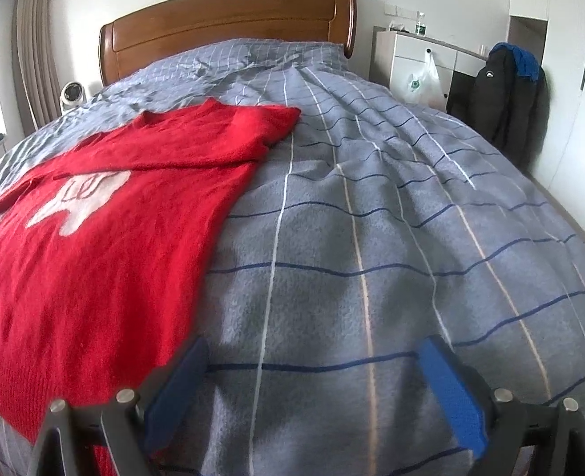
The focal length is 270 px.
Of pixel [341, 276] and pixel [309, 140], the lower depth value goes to pixel [341, 276].
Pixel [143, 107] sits 55 centimeters from the camera.
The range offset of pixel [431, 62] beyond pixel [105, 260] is 102 centimeters.
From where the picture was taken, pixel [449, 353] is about 8 centimeters away.
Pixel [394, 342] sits 11 centimeters from the camera.
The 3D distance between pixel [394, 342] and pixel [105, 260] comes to 17 centimeters.
